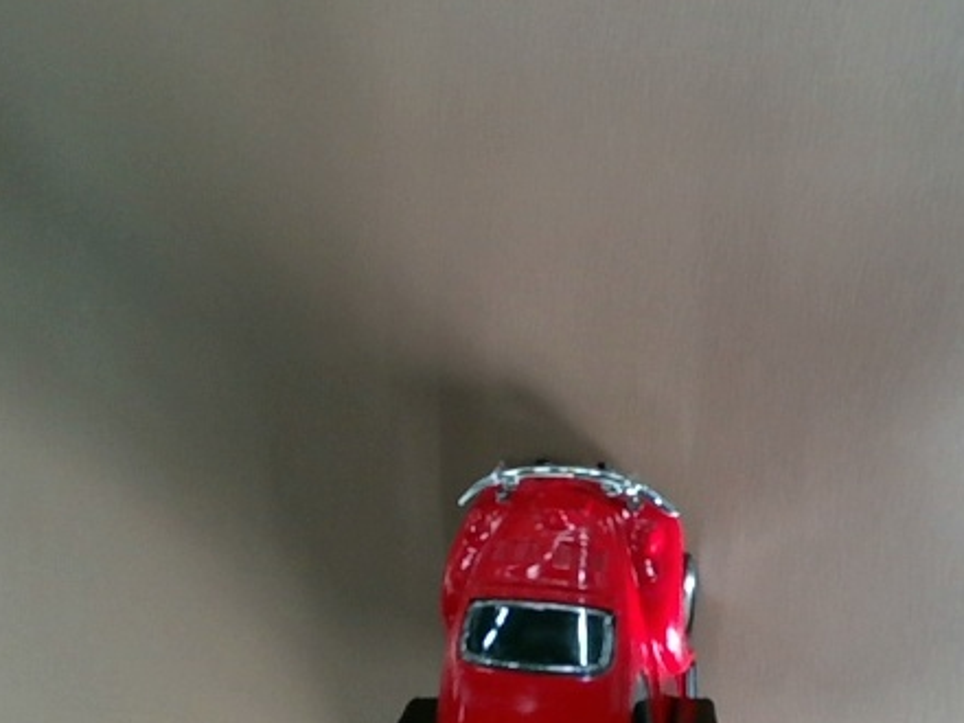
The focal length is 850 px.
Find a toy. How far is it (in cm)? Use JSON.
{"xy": [568, 577], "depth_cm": 13.4}
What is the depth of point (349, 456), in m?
0.169
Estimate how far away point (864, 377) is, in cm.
14.1
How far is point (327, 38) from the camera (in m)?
0.148
